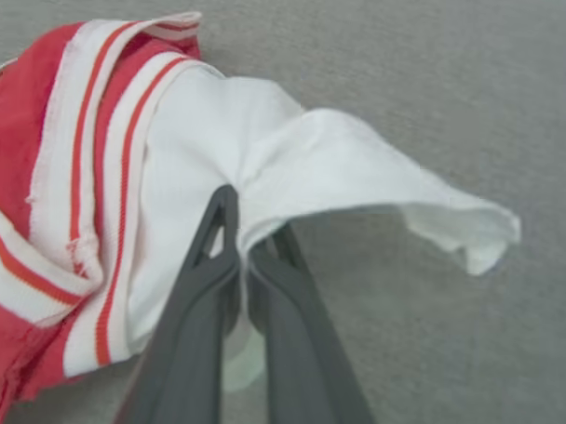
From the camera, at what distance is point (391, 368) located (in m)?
0.175

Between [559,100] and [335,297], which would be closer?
[335,297]

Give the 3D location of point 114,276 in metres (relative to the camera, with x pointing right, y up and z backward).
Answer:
(-0.053, -0.020, -0.140)

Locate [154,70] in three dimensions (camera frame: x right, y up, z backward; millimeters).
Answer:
(-44, 48, -148)

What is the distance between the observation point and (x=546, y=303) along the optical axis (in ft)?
0.638

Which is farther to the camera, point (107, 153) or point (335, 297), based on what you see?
point (335, 297)

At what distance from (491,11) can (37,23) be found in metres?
0.260

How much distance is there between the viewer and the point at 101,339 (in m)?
0.138

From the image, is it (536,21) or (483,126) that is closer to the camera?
(483,126)

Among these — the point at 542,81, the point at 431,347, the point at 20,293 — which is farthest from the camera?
the point at 542,81

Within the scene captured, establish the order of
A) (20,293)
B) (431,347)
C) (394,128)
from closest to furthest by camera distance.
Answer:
(20,293) < (431,347) < (394,128)

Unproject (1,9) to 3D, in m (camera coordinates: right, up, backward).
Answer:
(-0.154, 0.111, -0.225)

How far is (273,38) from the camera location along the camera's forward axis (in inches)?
9.32

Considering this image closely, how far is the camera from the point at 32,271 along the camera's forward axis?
5.41 inches

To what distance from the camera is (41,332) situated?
0.139m

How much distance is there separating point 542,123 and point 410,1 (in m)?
0.102

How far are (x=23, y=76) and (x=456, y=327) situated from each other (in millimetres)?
191

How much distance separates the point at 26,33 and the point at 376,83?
0.184 meters

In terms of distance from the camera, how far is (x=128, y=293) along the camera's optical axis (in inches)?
5.42

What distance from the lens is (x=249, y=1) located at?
248 mm

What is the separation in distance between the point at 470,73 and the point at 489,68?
1.3 centimetres

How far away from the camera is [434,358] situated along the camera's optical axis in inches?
7.05

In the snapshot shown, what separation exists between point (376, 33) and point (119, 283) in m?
0.192
